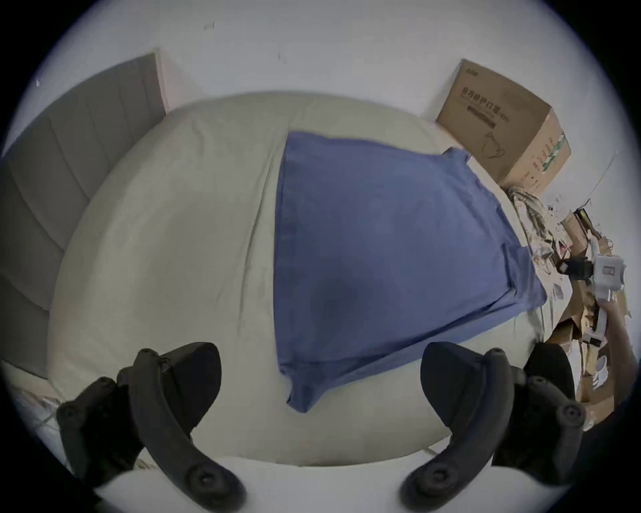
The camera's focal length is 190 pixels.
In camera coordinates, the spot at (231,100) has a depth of 0.570 m.
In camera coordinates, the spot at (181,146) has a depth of 0.353 m.
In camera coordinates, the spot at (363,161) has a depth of 0.379 m.
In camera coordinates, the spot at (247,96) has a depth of 0.600 m.
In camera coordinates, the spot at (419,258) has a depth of 0.265 m.
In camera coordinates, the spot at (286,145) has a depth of 0.373 m.
